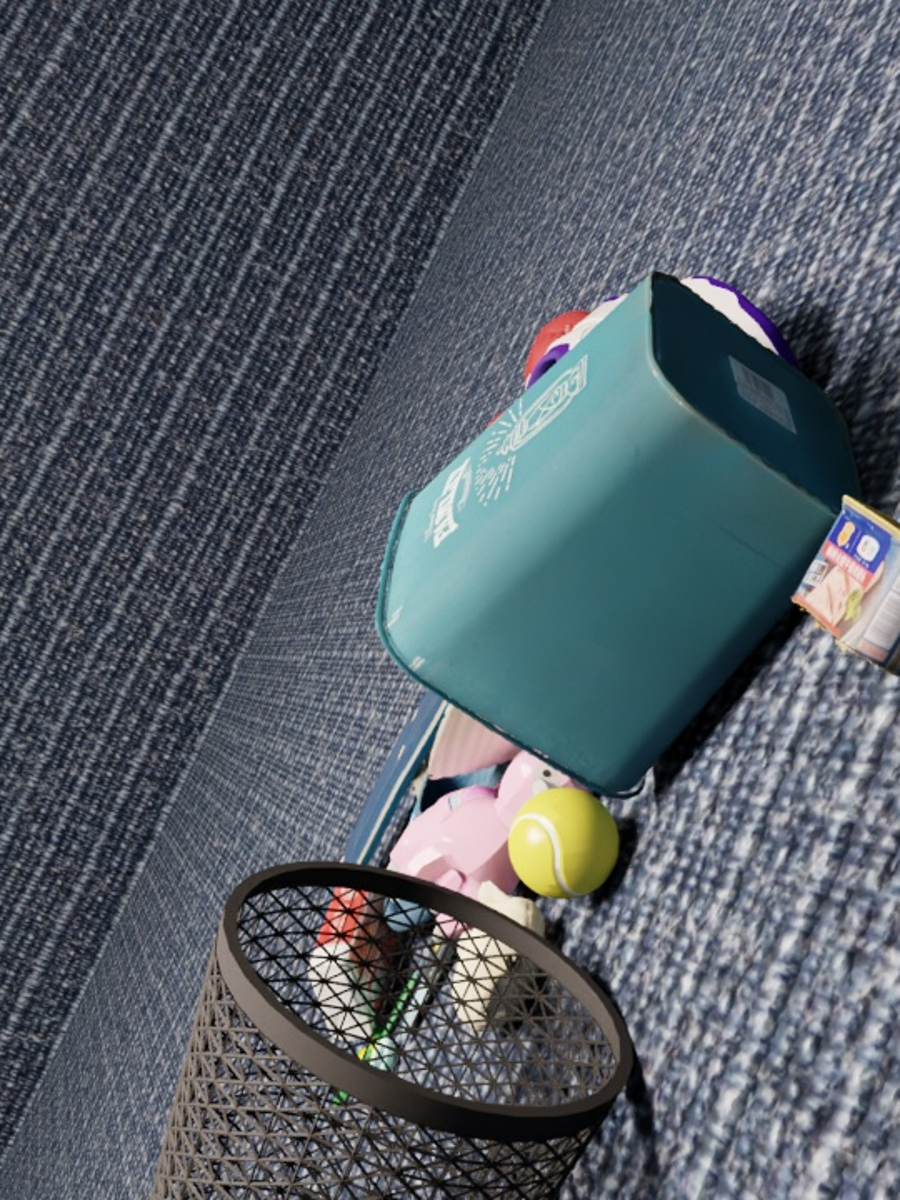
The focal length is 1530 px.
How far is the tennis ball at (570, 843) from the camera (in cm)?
90.2
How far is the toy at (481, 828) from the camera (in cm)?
101.5
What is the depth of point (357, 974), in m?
1.151
